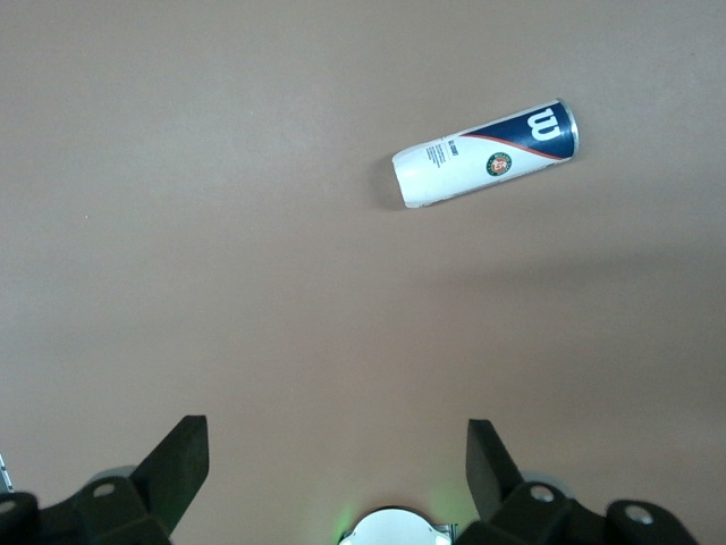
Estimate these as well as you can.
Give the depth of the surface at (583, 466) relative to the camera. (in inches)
Around 26.8 inches.
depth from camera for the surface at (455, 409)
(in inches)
Around 26.4 inches.
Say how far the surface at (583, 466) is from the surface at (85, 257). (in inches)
Around 32.3 inches.
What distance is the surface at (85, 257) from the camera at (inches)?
Around 25.4 inches.
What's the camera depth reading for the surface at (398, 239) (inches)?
Around 24.2 inches.
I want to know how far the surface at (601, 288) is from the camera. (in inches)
Around 24.1 inches.
